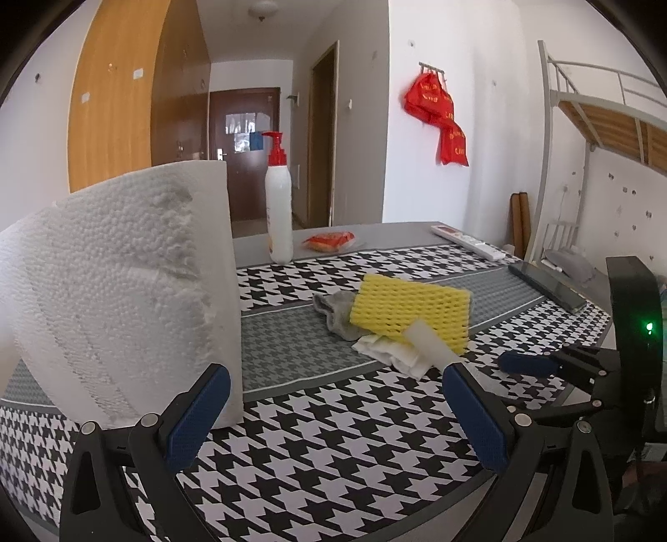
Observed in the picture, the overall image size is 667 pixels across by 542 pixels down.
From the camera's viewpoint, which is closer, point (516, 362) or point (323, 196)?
point (516, 362)

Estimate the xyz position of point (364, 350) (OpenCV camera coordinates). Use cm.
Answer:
(2.6, 5.3, 22.2)

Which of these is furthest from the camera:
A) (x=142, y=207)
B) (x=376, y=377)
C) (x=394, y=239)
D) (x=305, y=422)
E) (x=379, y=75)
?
(x=379, y=75)

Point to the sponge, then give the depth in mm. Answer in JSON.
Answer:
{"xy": [411, 309], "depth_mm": 234}

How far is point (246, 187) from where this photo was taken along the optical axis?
340.0cm

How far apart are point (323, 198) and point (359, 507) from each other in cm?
289.7

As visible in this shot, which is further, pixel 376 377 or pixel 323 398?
pixel 376 377

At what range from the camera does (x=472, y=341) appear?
23.3 cm

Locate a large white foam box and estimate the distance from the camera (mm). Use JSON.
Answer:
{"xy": [121, 292], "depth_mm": 85}

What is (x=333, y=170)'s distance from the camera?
1.999 m

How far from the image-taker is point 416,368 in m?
0.200

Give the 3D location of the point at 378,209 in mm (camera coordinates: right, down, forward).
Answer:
(260, -483, 1473)

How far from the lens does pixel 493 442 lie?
61mm

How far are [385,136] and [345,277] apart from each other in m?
1.252

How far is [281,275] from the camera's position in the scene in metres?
0.354

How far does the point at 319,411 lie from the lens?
6.60 inches

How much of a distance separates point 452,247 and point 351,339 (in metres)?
0.365

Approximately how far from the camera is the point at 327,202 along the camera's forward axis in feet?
9.095

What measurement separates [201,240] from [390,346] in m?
0.171
